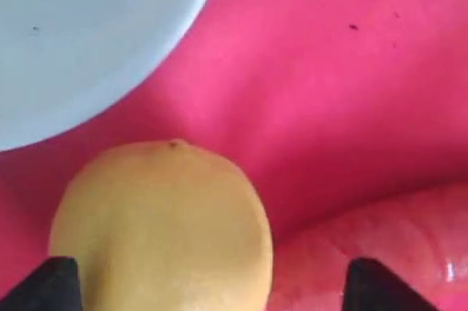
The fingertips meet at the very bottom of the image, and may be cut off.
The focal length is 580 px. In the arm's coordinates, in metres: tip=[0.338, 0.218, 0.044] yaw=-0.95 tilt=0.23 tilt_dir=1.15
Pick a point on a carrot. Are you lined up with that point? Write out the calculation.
Carrot: at (436, 245)
Spot straight below the gripper: (219, 289)
Gap right in the picture ≈ 0.053 m
Gap up in the picture ≈ 0.003 m
Picture right, in the arm's axes = (cos(yaw), sin(yaw)) = (cos(-0.95), sin(-0.95)) = (0.582, -0.813)
Picture up, in the arm's axes = (-sin(yaw), cos(yaw)) = (0.813, 0.582)
Move = gap right * picture right + gap up * picture up = 0.053 * (0.582, -0.813) + 0.003 * (0.813, 0.582) = (0.033, -0.041) m
Target = tip + move = (0.338, 0.218) + (0.033, -0.041) = (0.371, 0.177) m
Length of the move = sqrt(0.033^2 + (-0.041)^2) = 0.053 m
Lined up (within 0.02 m)? 0.053 >= 0.02, so no
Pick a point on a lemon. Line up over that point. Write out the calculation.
Lemon: at (159, 269)
Spot straight below the gripper: (219, 289)
Gap right in the picture ≈ -0.012 m
Gap up in the picture ≈ 0.005 m
Picture right, in the arm's axes = (cos(yaw), sin(yaw)) = (cos(-0.95), sin(-0.95)) = (0.582, -0.813)
Picture up, in the arm's axes = (-sin(yaw), cos(yaw)) = (0.813, 0.582)
Move = gap right * picture right + gap up * picture up = -0.012 * (0.582, -0.813) + 0.005 * (0.813, 0.582) = (-0.003, 0.013) m
Target = tip + move = (0.338, 0.218) + (-0.003, 0.013) = (0.335, 0.231) m
Length of the move = sqrt((-0.003)^2 + 0.013^2) = 0.013 m
Lined up before moving (within 0.02 m)? 0.013 < 0.02, so yes
